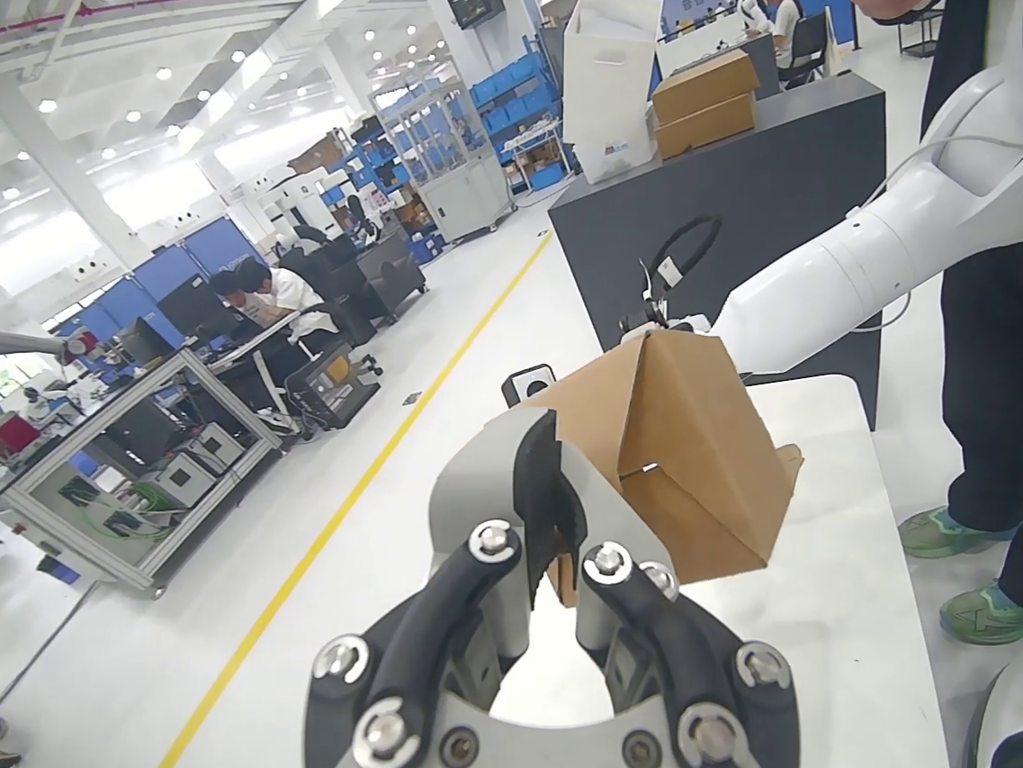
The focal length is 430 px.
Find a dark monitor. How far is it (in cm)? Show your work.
Position in the image: (198, 313)
Endpoints: (175, 289), (222, 335)
Apparent span = √((222 − 175)² + (335 − 289)²) = 66 px
Actual span ≈ 37.1 cm
Depth = focal length × actual span / apparent span = 430 × 37.1 / 66 = 241.7 cm
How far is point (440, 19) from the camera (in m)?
4.909
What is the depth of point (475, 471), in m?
0.103
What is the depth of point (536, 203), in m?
5.667
